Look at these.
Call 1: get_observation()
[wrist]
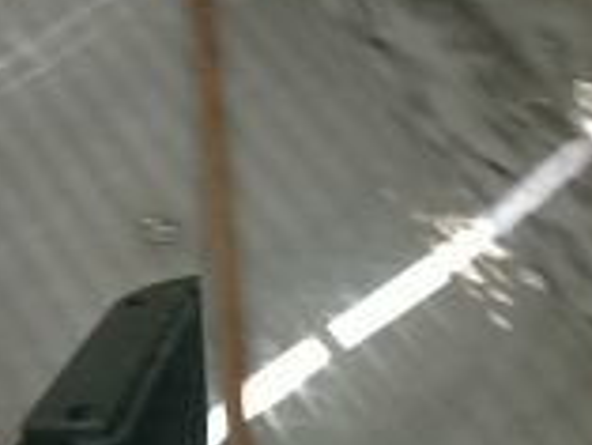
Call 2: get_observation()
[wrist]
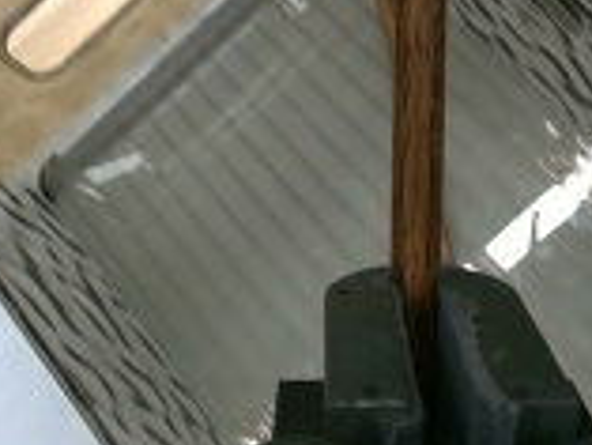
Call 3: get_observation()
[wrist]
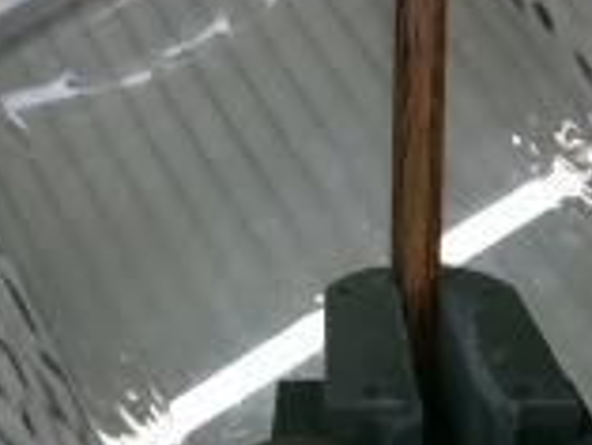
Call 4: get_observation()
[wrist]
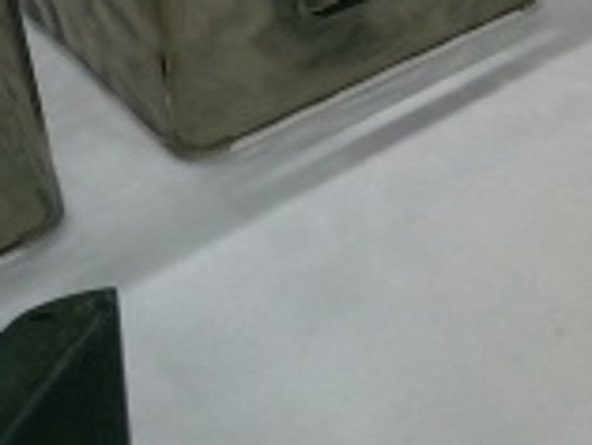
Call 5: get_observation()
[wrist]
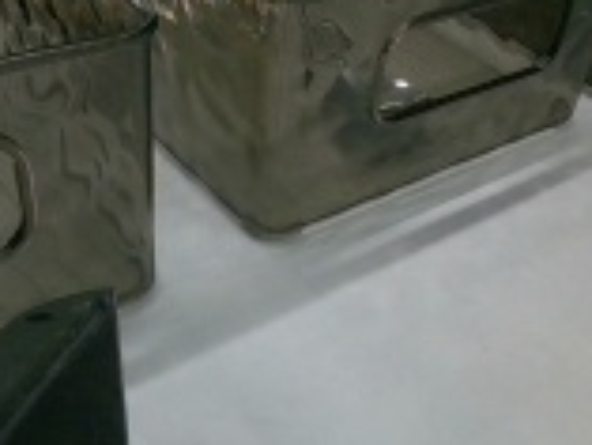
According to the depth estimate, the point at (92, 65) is 0.17m from the camera.
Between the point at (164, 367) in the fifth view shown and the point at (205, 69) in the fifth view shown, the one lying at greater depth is the point at (205, 69) in the fifth view shown.
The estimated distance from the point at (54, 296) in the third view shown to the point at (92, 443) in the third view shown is 0.04m.
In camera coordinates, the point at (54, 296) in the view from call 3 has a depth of 0.22m.
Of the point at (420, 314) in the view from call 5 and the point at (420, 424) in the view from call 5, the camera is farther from the point at (420, 314) in the view from call 5.
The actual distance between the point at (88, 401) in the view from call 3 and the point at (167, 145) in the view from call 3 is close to 0.07m.
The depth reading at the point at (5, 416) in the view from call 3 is 0.17m.
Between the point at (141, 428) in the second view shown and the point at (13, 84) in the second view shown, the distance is 0.13m.
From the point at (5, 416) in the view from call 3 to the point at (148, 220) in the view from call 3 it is 0.07m.
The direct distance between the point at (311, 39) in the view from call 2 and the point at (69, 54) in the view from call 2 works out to 0.08m.
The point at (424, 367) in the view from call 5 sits 0.21m from the camera.
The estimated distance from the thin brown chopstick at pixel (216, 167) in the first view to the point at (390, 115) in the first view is 0.05m.
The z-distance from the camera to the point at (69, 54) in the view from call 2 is 0.29m.
